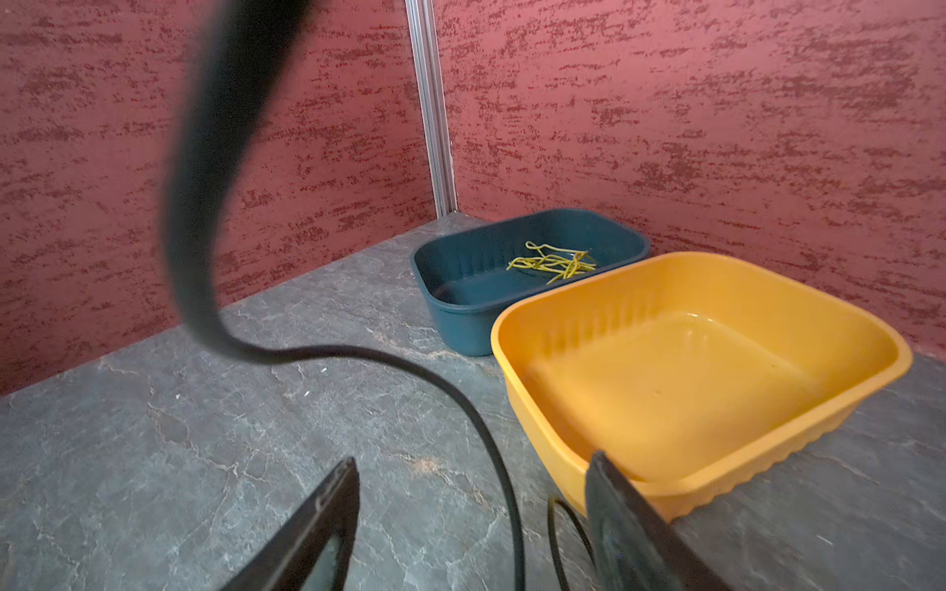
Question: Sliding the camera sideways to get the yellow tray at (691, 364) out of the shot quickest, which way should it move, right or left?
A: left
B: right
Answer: A: left

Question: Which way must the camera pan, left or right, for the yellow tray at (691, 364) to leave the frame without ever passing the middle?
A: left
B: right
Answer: A: left

